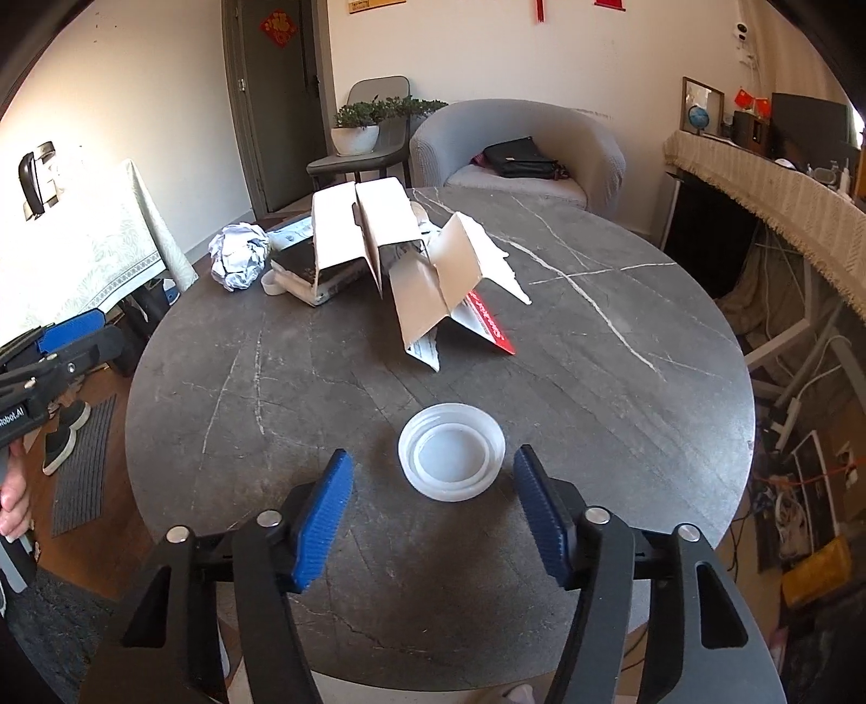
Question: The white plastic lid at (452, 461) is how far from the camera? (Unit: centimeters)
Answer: 12.6cm

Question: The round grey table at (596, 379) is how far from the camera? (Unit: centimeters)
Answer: 15.6cm

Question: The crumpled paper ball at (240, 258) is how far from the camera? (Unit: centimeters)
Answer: 22.0cm

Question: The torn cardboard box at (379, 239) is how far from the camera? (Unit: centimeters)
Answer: 16.5cm

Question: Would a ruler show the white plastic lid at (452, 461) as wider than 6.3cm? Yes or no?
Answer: No

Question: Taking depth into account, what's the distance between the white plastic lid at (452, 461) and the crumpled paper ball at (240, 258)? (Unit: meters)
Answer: 0.221m

